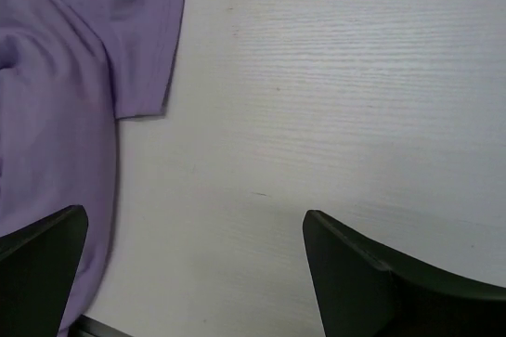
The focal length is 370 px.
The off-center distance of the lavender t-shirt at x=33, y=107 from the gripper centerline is 6.1 inches left.
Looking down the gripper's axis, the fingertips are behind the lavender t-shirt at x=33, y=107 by 6.9 inches.
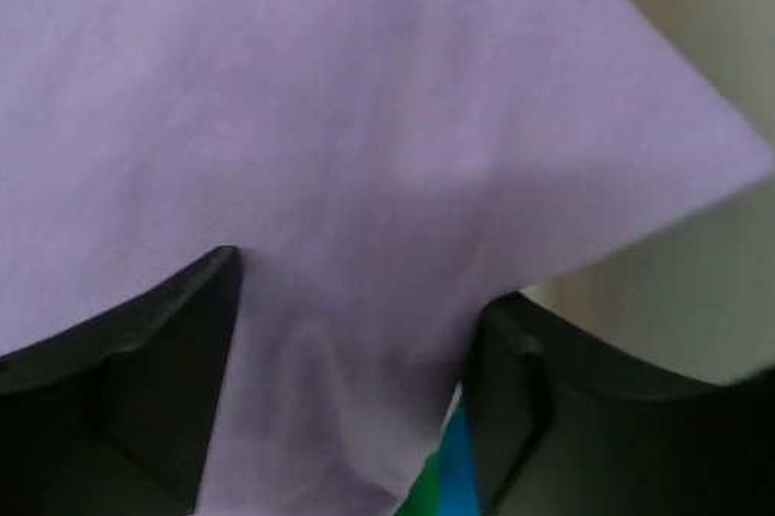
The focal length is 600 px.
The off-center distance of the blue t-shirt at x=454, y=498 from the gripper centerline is 1.7 inches right.
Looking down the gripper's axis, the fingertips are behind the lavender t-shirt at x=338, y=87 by 1.2 inches.
